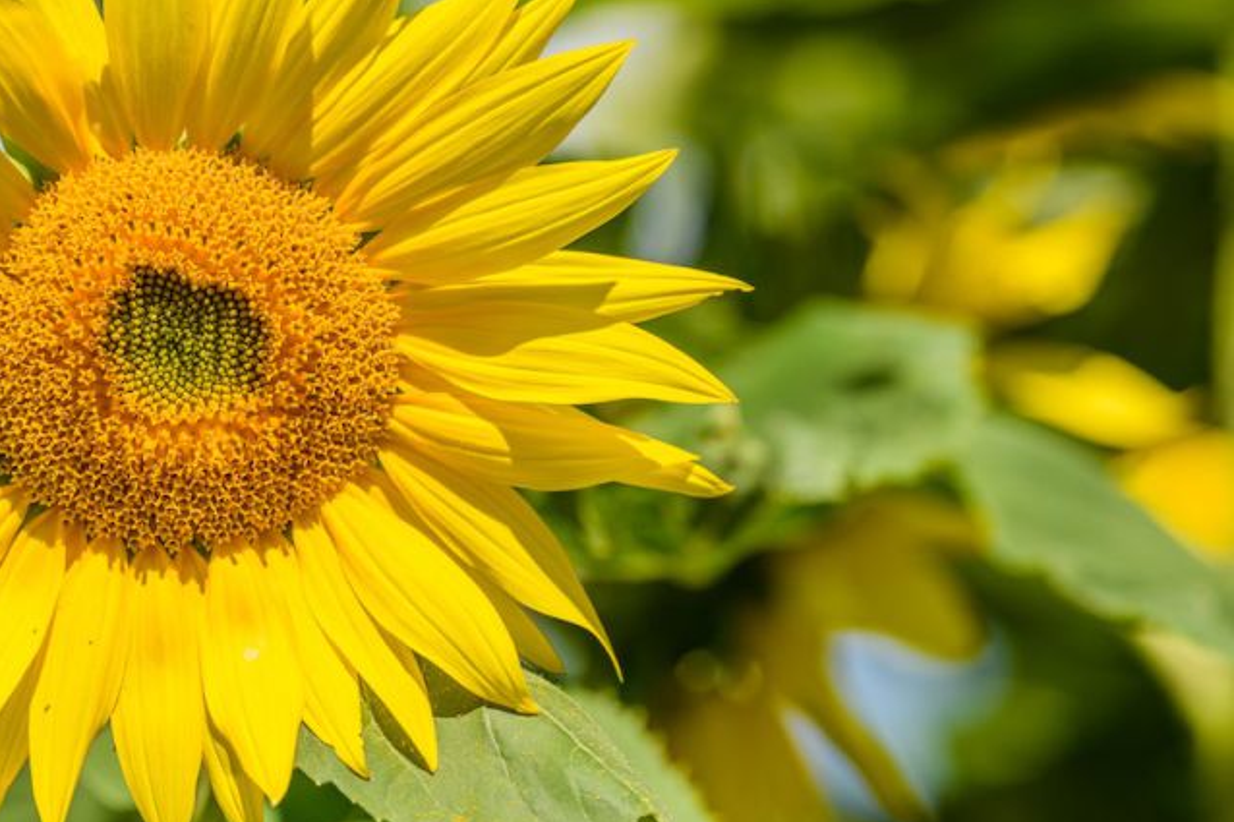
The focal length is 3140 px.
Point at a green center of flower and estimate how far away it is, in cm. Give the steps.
Pixel: (184, 339)
Edges: (107, 316), (265, 366)
Apparent size = √((265 - 107)² + (366 - 316)²) = 166 px
Actual size ≈ 2.6 cm
Depth = focal length × actual size / apparent size = 3140 × 2.6 / 166 = 49.2 cm
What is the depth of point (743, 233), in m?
0.647
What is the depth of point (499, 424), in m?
0.471
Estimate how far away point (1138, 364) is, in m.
0.709
